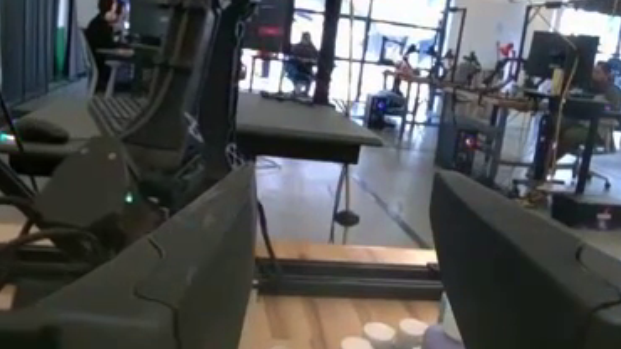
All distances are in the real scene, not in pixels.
<question>Distance between the spot at pixel (156,175) and the spot at pixel (24,67) please</question>
<answer>My estimate is 216.2 in.</answer>
<question>what is distance of the spot at pixel (338,334) to the camera</question>
<answer>That's 25.4 in.</answer>
<question>the spot at pixel (173,210) vs the spot at pixel (302,252), which is further away</question>
<answer>the spot at pixel (302,252)</answer>
<question>How far is the spot at pixel (156,175) from me, looking through this camera?</question>
<answer>About 18.3 in.</answer>
<question>What's the depth of the spot at pixel (24,67) in this frame?</question>
<answer>About 202.9 in.</answer>
